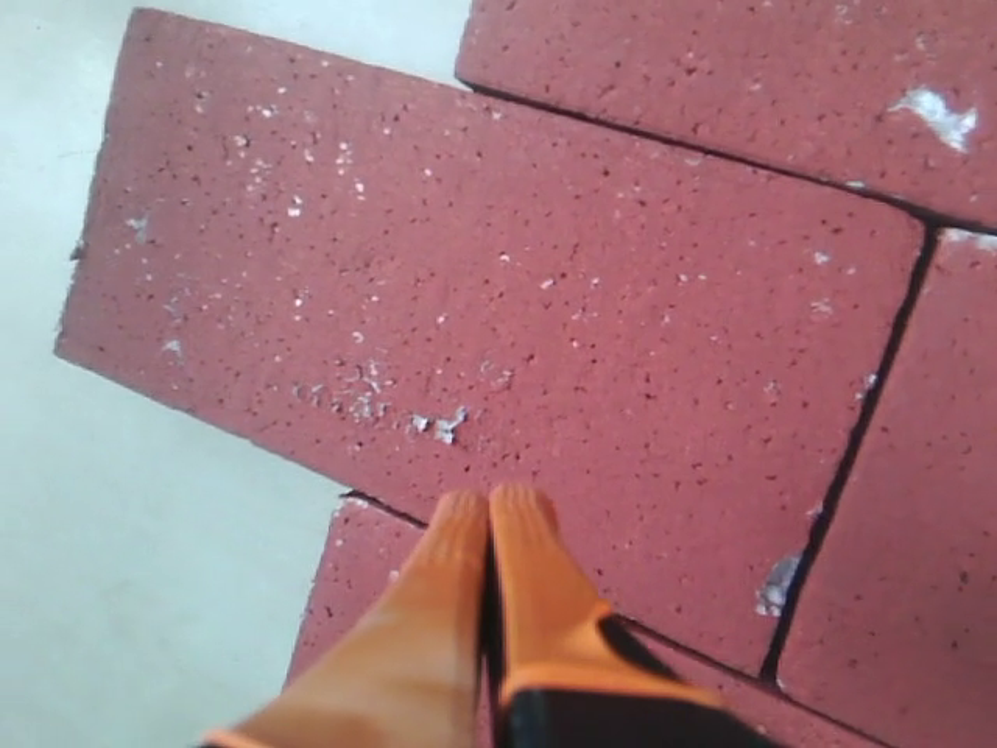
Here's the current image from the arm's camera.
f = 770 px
I'm trying to aim at the red brick near (x=891, y=647) — tell me the sideways and up/down shift. Answer in a sentence. Answer: The planar move that aligns the end effector with the red brick near (x=891, y=647) is 3.7 inches right and 2.3 inches down.
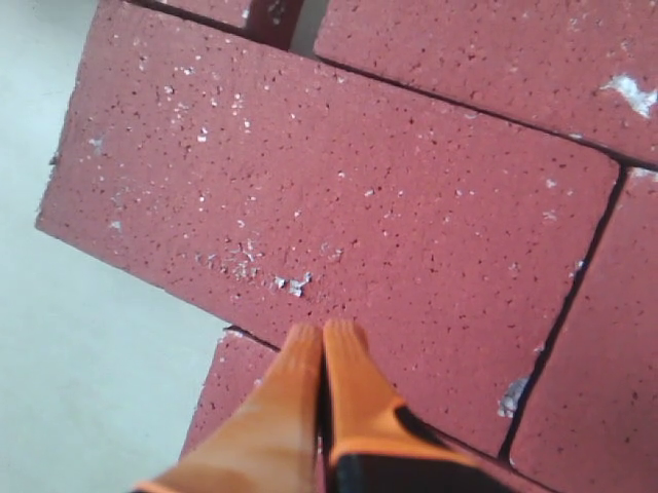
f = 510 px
I'm trying to aim at the red brick near (x=439, y=221) — tell me the sideways and up/down shift. Answer in a sentence. Answer: The planar move that aligns the end effector with the red brick near (x=439, y=221) is 1.8 inches right and 0.2 inches up.
